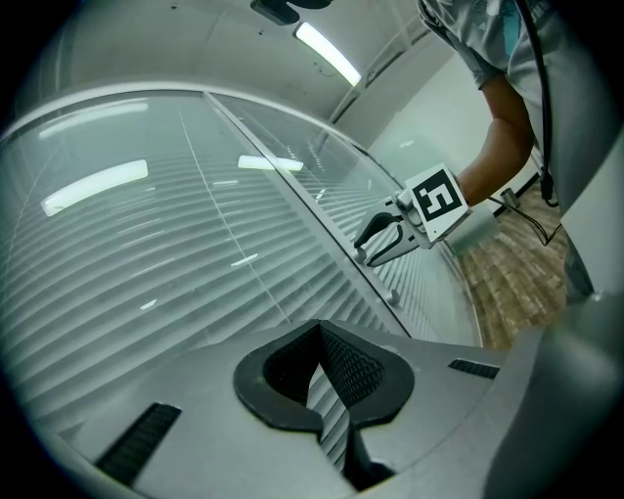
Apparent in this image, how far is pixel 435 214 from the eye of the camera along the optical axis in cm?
15.4

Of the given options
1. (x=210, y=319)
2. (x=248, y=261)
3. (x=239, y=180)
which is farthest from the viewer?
(x=239, y=180)

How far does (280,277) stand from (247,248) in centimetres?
6.9

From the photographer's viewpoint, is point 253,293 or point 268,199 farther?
point 268,199

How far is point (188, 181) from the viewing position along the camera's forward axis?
22.5 centimetres

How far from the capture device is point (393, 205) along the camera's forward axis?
0.226 meters

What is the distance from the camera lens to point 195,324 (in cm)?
13.4

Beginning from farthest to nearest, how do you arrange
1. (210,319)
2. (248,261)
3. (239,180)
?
(239,180)
(248,261)
(210,319)

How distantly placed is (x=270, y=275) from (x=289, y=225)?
11.6cm

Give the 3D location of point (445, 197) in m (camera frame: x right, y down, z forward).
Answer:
(0.165, -0.065, 0.139)

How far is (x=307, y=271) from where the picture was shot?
254 mm

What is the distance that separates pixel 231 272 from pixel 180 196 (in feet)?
0.578

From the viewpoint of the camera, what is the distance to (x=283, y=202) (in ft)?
1.049

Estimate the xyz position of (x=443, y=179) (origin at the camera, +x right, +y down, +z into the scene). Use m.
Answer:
(0.166, -0.089, 0.139)

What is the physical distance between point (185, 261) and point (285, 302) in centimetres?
15.1

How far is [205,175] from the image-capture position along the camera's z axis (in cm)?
25.3

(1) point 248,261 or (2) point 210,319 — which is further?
(1) point 248,261

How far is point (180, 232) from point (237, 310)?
0.145m

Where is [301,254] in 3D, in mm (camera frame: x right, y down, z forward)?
(-19, 10, 268)

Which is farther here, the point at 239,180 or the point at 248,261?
the point at 239,180

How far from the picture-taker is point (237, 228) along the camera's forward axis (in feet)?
0.758

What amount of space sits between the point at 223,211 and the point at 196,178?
0.111m

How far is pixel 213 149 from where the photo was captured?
304 millimetres
